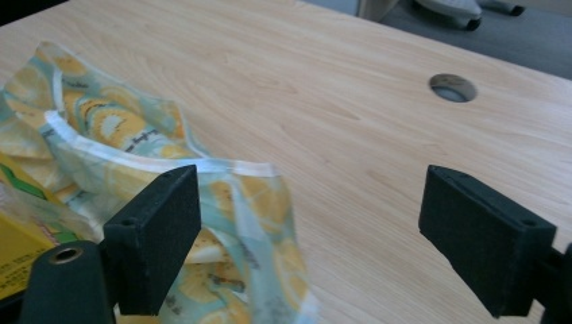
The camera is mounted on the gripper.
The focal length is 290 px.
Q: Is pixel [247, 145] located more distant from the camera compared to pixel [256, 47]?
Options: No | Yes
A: No
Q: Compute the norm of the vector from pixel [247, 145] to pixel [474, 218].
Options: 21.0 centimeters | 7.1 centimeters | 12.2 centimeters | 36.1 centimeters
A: 21.0 centimeters
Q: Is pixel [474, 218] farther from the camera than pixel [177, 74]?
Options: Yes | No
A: No
